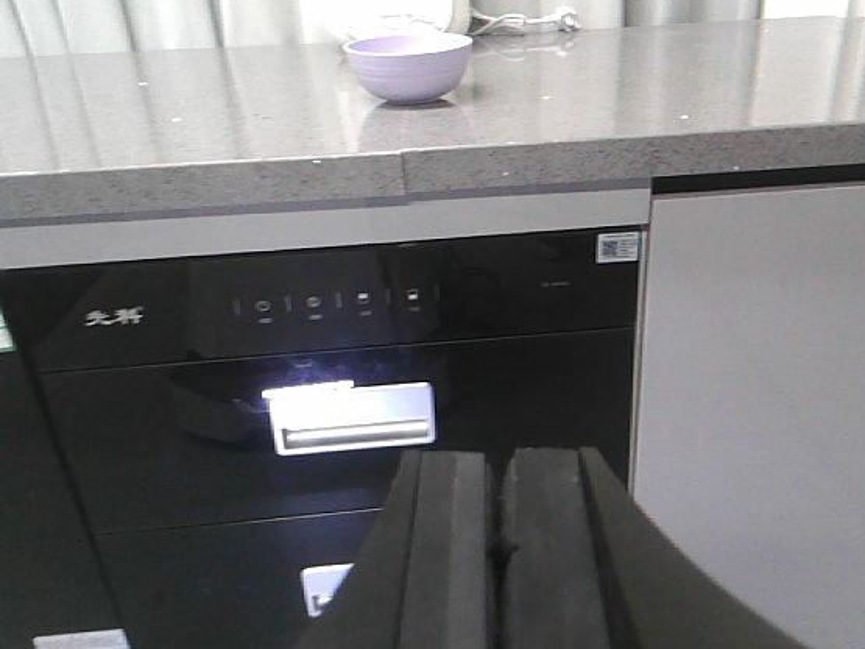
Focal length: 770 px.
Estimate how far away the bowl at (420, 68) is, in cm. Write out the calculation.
True size: about 11.4 cm
Opposite edges: (353, 68), (465, 68)
Size in pixels = 465 - 353 = 112 px
Distance from the camera = focal length * true size / size in pixels = 770 * 11.4 / 112 = 78.4 cm
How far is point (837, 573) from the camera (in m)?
0.973
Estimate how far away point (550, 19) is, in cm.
121.7
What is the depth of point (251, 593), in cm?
90.1
